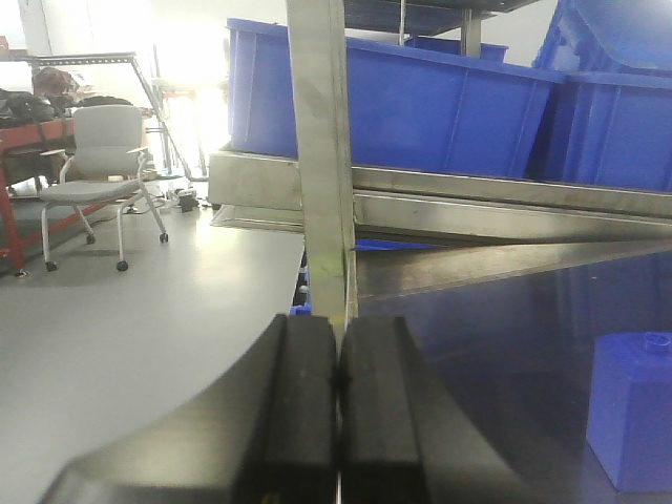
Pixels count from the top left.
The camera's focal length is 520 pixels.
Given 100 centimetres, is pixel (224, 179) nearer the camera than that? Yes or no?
Yes
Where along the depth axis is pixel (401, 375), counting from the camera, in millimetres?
About 90 millimetres from the camera.
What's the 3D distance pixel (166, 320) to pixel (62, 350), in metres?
About 0.434 metres.
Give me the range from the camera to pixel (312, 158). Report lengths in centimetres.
61.5 centimetres.
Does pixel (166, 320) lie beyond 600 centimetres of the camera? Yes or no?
No
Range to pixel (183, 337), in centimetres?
The camera is 223.4 centimetres from pixel (183, 337).
